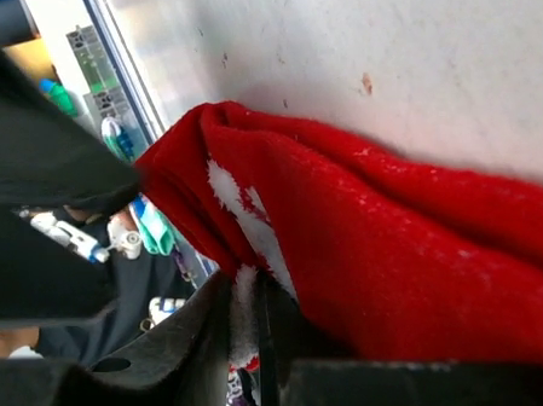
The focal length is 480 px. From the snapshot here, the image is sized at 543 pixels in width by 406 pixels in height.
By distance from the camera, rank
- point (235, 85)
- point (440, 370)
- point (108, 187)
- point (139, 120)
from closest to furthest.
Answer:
1. point (440, 370)
2. point (108, 187)
3. point (235, 85)
4. point (139, 120)

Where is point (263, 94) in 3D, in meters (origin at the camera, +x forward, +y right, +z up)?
(0.104, -0.002, 0.023)

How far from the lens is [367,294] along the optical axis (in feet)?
0.237

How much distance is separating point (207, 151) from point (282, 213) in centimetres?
4.1

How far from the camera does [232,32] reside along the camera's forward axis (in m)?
0.105

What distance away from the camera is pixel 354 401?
33mm

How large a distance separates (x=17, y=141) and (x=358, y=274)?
68mm

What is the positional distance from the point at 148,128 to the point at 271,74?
0.951 feet

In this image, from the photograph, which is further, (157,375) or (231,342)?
(231,342)

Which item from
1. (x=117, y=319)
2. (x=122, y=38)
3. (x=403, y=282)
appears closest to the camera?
(x=403, y=282)

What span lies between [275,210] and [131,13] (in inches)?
7.03

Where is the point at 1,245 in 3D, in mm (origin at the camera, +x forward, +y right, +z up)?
(126, -73, -12)

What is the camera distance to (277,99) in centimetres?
9.7

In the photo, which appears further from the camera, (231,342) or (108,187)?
(231,342)

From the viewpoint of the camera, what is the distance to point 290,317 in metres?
0.101

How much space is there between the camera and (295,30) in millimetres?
77

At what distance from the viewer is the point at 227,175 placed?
0.377 ft

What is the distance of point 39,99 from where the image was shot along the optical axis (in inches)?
3.93

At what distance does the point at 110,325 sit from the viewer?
1.175 metres

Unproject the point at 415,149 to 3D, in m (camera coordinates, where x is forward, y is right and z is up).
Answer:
(0.060, 0.018, 0.007)

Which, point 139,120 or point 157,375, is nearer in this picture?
point 157,375

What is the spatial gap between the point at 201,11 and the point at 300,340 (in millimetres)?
85
